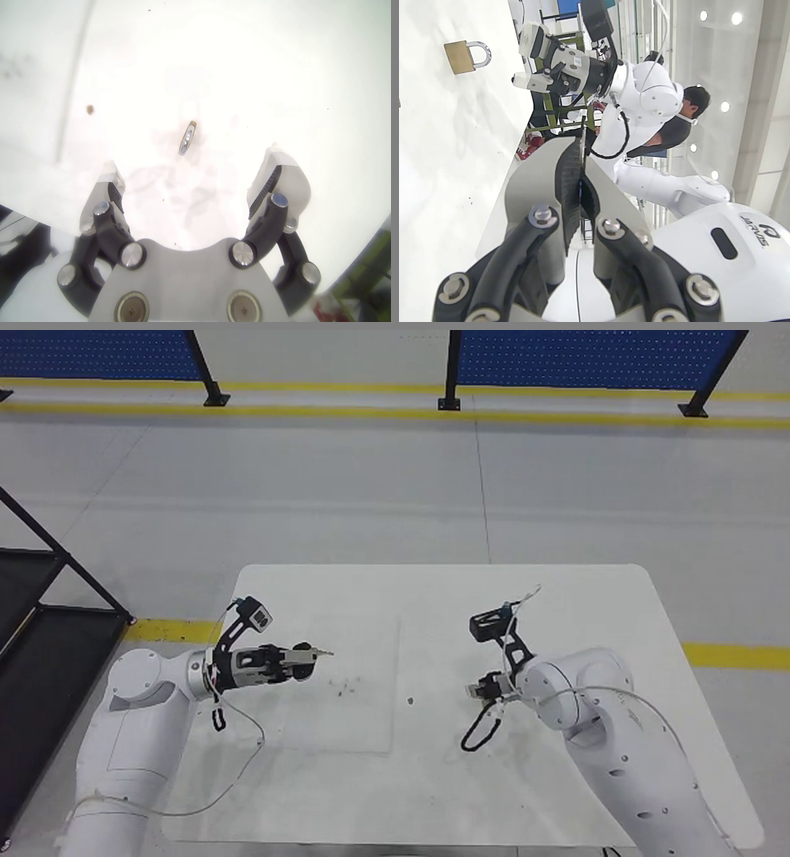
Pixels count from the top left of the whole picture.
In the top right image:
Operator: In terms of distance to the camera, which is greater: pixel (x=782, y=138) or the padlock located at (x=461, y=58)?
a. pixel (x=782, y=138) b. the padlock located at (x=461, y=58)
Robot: a
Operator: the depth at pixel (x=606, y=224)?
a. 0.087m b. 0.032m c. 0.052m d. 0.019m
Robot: a
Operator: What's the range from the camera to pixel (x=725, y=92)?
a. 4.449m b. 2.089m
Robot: a
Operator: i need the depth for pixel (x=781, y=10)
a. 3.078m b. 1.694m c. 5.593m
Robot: a
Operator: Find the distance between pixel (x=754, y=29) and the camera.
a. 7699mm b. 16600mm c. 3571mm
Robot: c
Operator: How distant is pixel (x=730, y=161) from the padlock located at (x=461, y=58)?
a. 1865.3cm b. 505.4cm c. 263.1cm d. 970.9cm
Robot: b
